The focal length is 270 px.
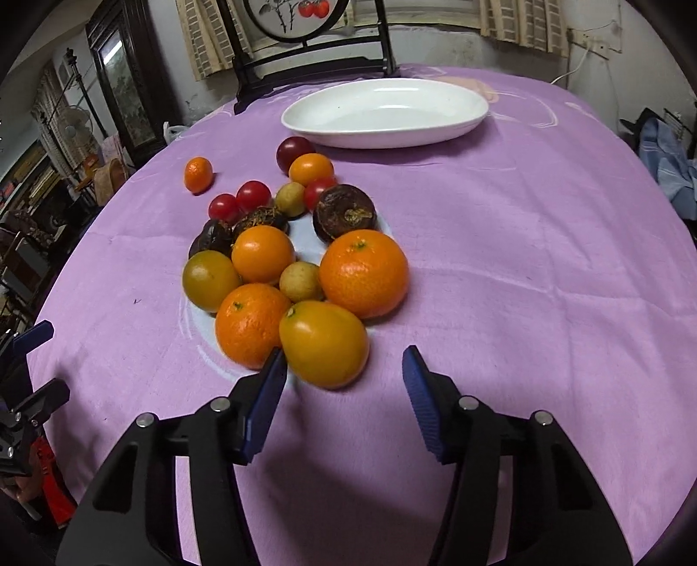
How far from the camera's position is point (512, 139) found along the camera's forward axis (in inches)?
8.80

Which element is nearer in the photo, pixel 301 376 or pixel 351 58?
pixel 301 376

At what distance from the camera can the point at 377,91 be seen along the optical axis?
1.108ft

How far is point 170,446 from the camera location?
2.37 inches

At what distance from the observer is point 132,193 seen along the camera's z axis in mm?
335

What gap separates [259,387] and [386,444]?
0.197 ft

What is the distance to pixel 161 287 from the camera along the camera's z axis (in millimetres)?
188

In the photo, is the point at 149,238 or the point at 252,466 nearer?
the point at 252,466

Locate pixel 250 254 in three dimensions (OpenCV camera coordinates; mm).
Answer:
(-54, -17, 145)

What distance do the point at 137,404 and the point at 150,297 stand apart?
0.094 m

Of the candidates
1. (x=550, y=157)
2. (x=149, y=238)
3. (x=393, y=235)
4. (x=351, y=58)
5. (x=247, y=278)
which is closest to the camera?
(x=247, y=278)

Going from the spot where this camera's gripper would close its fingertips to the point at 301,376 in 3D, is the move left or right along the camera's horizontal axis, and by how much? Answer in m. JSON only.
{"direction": "left", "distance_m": 0.021}

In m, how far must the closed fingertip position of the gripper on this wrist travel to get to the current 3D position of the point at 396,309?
0.036

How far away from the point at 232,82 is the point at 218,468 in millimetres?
1561

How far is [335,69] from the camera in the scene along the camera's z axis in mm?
424

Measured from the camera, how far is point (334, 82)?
44.8 centimetres

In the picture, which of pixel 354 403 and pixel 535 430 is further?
pixel 354 403

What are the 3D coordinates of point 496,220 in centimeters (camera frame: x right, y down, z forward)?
(10.6, -4.5, 16.2)

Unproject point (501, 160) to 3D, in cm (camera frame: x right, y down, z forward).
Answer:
(14.9, -11.9, 20.5)

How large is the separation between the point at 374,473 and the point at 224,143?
0.449 meters

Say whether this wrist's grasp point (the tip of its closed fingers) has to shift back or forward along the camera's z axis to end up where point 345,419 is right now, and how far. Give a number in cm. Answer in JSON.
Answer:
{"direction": "back", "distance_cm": 1.8}

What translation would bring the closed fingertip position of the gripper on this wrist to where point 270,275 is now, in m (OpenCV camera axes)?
(-0.043, -0.041, 0.019)

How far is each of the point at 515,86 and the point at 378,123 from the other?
1.084ft

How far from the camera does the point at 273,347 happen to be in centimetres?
11.1

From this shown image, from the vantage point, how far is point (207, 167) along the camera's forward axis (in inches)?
10.27

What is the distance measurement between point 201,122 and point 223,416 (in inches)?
25.73

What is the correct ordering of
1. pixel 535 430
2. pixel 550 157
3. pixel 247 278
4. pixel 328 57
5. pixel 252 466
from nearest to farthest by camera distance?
pixel 535 430
pixel 252 466
pixel 247 278
pixel 550 157
pixel 328 57
